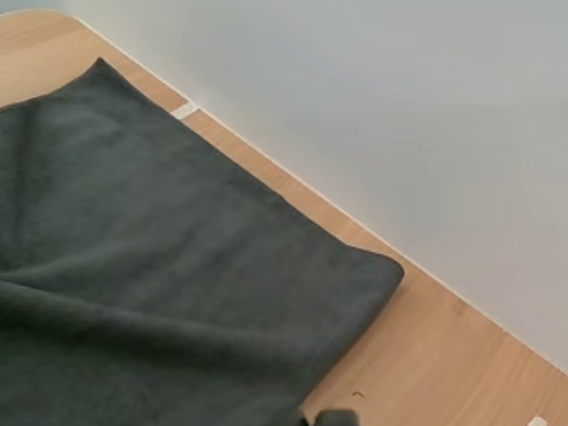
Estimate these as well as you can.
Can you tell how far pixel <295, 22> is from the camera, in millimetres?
585 mm
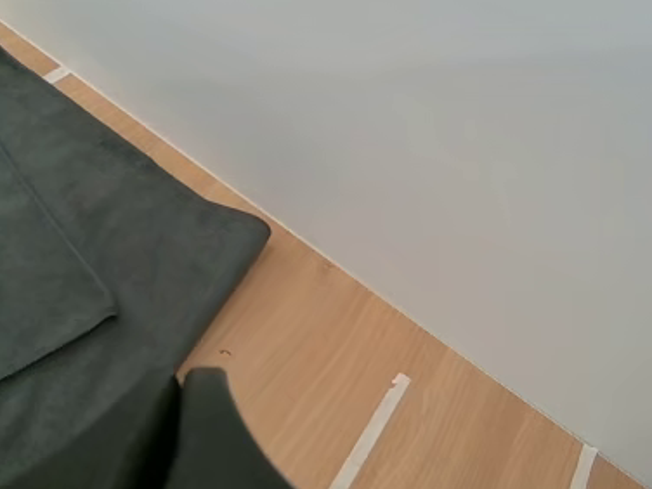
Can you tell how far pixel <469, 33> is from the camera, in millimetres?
447 mm
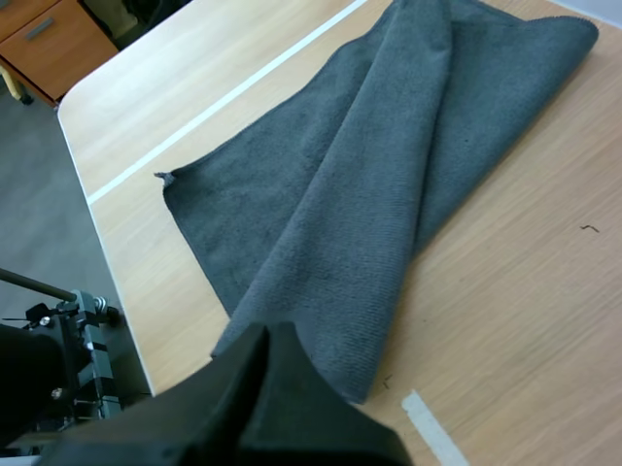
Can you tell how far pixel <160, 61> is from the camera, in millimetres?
460 mm
